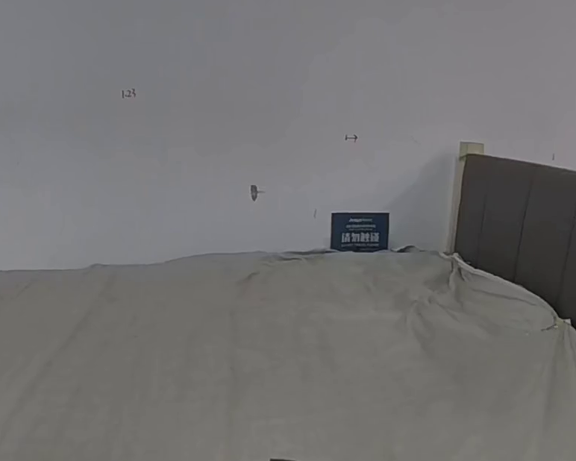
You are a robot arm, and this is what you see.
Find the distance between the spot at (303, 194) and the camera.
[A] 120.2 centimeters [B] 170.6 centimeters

A

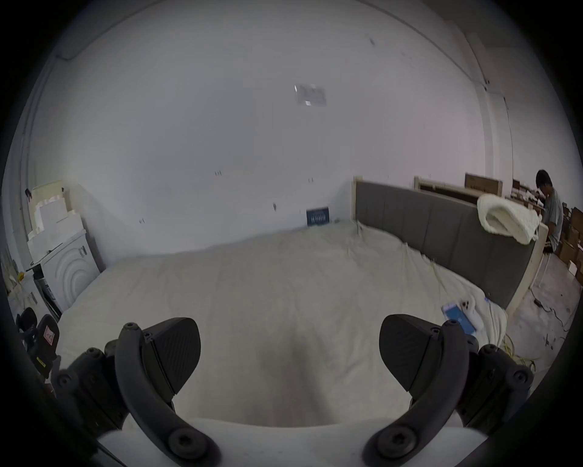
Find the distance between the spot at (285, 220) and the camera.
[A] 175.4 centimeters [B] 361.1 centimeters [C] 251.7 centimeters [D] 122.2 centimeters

D

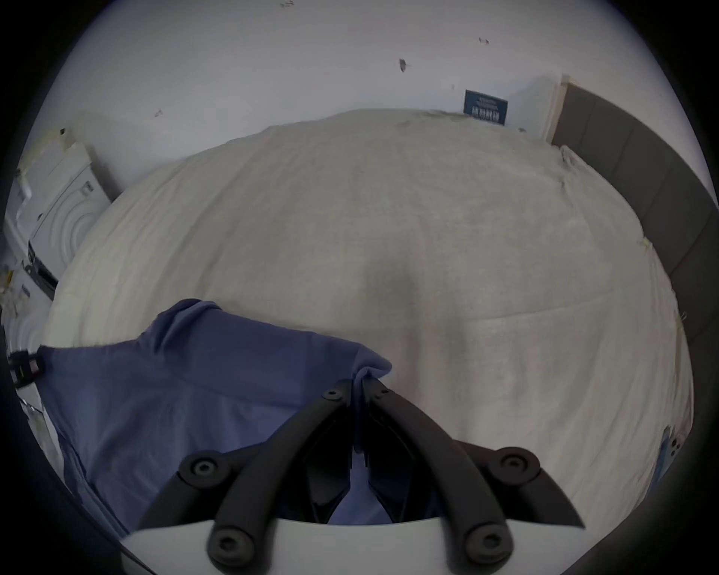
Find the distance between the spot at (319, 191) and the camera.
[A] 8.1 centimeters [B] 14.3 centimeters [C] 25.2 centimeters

C

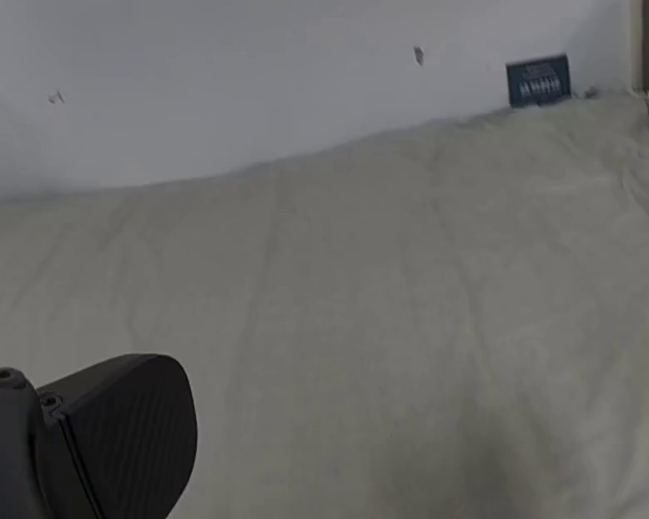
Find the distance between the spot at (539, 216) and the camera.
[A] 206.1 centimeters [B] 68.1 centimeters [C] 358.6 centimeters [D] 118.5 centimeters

B

